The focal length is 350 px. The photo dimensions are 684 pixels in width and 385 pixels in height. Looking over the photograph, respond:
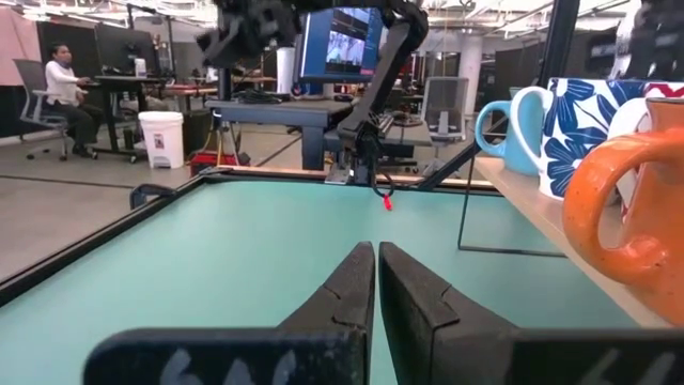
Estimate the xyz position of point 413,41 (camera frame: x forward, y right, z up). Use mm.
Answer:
(719, 142, 322)

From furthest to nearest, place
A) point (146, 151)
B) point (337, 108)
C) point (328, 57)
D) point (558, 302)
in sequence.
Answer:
point (146, 151), point (337, 108), point (328, 57), point (558, 302)

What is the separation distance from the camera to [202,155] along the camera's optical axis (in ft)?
10.22

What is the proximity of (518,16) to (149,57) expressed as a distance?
4.57m

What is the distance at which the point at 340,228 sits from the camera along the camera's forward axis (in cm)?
57.8

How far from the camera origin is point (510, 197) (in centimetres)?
34.9

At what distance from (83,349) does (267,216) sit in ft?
1.10

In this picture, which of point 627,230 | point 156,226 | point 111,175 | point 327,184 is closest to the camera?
point 627,230

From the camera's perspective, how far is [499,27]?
4.31 m

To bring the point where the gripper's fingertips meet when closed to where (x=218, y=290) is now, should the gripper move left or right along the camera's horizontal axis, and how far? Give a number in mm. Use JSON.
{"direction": "left", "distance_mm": 159}

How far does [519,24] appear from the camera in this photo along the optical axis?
4.28 metres

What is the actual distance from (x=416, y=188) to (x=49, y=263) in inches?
25.24

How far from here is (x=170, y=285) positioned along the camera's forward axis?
0.41 m

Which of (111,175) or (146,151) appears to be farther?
(146,151)

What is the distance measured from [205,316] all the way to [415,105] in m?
4.05

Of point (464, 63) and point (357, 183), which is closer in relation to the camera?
point (357, 183)

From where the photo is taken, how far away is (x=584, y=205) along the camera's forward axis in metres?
0.15

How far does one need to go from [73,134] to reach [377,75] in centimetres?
449.0

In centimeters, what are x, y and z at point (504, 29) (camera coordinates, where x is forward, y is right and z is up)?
(433.1, 201.9, 209.8)

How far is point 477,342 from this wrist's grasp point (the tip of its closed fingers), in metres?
0.07

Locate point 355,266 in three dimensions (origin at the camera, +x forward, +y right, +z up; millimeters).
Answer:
(85, 3, -17)

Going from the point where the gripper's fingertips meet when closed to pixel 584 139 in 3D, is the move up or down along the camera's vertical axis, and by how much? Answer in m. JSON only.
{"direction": "up", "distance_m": 0.066}

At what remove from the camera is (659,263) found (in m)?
0.15

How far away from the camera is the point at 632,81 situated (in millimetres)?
253

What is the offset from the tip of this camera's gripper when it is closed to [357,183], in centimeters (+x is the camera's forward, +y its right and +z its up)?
(67.7, 1.8, 4.7)

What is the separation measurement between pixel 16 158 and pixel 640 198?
5.30 m

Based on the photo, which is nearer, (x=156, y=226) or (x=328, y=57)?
(x=156, y=226)
